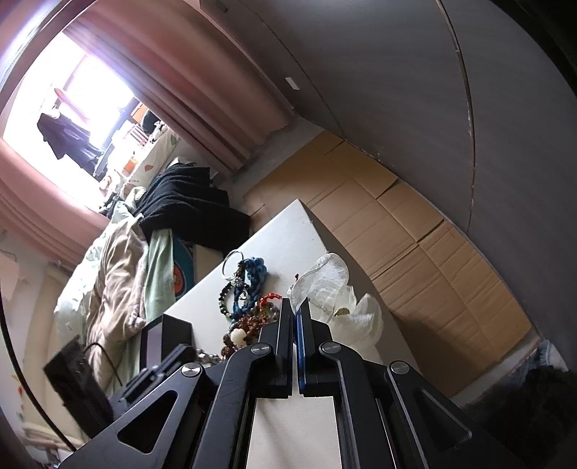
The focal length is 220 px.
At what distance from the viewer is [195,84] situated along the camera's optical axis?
1.00 metres

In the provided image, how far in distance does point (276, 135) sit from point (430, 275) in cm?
140.6

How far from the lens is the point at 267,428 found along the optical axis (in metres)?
0.19

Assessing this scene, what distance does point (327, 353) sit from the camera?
0.07 meters

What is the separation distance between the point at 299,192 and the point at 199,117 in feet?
2.84

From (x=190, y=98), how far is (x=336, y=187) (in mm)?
1085

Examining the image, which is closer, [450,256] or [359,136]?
[450,256]

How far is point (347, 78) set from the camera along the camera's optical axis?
1.651 ft

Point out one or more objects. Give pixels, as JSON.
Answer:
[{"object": "sheer white pouch", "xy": [320, 284]}]

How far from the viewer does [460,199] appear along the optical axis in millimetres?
440

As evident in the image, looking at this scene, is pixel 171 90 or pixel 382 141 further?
pixel 171 90

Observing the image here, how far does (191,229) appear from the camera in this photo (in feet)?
2.80

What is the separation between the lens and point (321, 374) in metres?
0.07

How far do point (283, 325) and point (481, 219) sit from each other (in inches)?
22.01

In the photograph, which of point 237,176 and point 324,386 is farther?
point 237,176

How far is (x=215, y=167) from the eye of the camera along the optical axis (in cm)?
143.3

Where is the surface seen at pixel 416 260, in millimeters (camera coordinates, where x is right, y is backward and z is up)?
(371, -588, -37)

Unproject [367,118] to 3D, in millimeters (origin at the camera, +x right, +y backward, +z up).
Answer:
(251, -618, 429)
